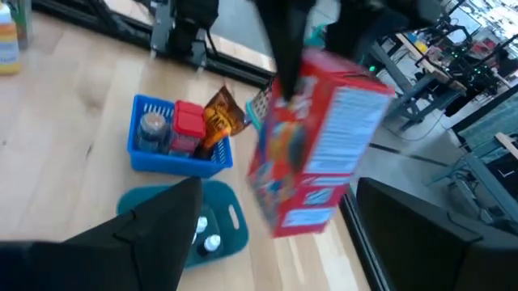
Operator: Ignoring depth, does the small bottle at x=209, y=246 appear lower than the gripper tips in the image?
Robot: yes
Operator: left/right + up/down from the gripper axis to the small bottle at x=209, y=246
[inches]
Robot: left 2.9 inches; down 7.4 inches
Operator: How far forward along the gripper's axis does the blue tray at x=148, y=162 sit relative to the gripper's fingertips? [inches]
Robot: 9.3 inches
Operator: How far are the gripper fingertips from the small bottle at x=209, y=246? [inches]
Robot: 10.5 inches
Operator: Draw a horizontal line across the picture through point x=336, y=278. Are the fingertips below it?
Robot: no
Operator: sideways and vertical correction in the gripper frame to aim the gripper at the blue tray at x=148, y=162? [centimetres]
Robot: left 16.2 centimetres; down 9.5 centimetres
